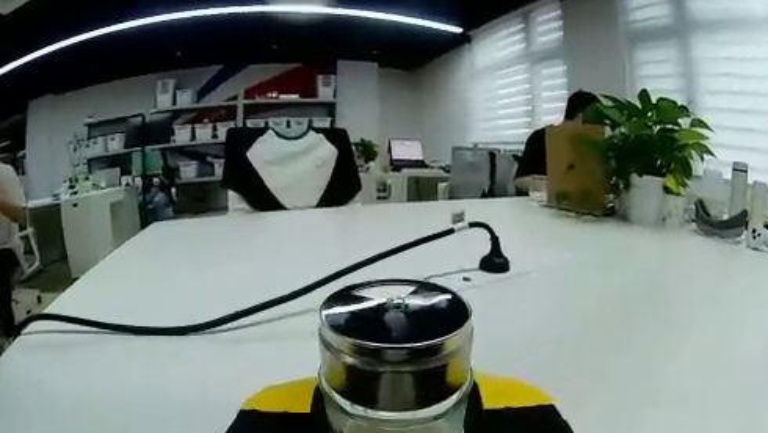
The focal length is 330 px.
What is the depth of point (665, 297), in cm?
27.6
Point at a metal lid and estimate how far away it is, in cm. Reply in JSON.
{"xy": [391, 322], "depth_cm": 8.4}
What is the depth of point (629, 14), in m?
1.71
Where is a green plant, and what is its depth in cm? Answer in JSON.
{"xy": [655, 138], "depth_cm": 60.8}
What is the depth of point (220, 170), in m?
4.08
